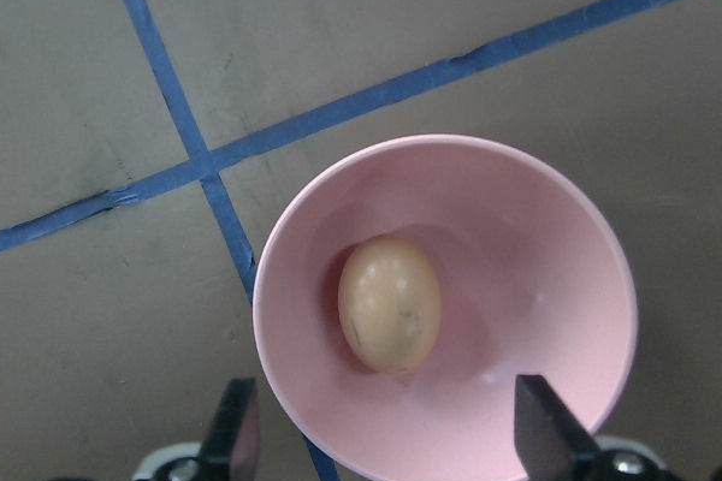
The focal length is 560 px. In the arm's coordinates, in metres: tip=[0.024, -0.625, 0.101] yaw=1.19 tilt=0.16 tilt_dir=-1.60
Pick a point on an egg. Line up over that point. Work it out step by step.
Egg: pixel (389, 295)
Going straight down, the gripper lands at: (394, 324)
Gap right in the image ≈ -0.001 m
Gap up in the image ≈ 0.011 m
Image right, in the arm's axes = (cos(yaw), sin(yaw)) = (cos(1.19), sin(1.19)) = (0.372, 0.928)
Image up, in the arm's axes = (-sin(yaw), cos(yaw)) = (-0.928, 0.372)
Move = gap right × image right + gap up × image up = -0.001 × (0.372, 0.928) + 0.011 × (-0.928, 0.372) = (-0.011, 0.003) m
New position = tip + move = (0.024, -0.625) + (-0.011, 0.003) = (0.013, -0.622) m
Distance to move = √((-0.011)² + 0.003²) = 0.011 m
Lined up already (within 0.02 m)? 0.011 < 0.02, so yes
